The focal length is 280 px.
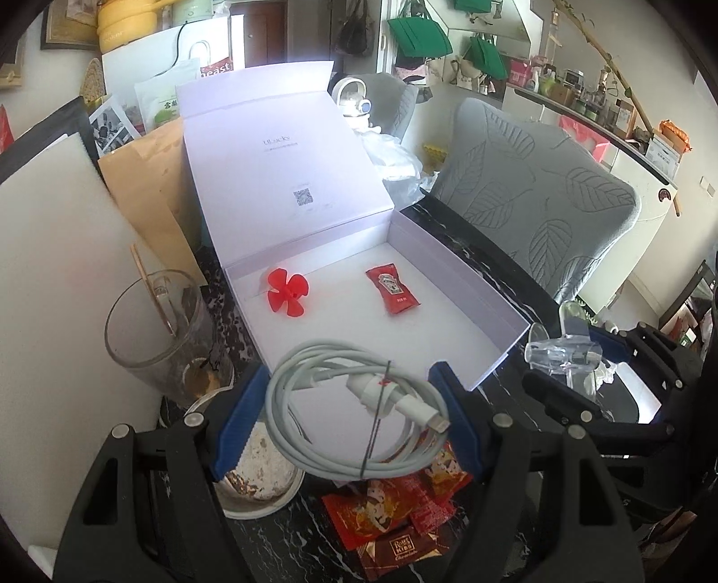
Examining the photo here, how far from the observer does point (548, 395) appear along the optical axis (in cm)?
11.3

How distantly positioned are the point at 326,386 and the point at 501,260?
0.319 metres

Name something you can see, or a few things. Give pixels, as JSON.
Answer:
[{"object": "coiled white cable", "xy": [354, 408]}]

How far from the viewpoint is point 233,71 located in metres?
0.242

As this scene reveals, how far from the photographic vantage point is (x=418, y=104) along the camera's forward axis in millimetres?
1822

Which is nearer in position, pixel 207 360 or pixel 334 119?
pixel 207 360

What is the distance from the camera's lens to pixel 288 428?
0.099 metres

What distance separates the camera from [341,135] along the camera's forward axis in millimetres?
333

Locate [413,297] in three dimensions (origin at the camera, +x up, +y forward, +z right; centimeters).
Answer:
(-1.0, 30.6, 7.2)

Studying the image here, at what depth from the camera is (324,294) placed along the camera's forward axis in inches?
12.24

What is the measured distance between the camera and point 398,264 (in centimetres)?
35.0

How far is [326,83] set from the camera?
33.2 centimetres

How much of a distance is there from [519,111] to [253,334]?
5.934 ft

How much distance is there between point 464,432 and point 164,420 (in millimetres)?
262

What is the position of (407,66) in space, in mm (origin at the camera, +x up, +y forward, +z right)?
(1510, 1393, 394)

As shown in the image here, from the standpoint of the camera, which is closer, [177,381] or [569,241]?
[177,381]

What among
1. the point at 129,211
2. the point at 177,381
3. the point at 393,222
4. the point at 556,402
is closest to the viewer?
the point at 556,402

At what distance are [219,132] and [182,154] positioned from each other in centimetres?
5.4
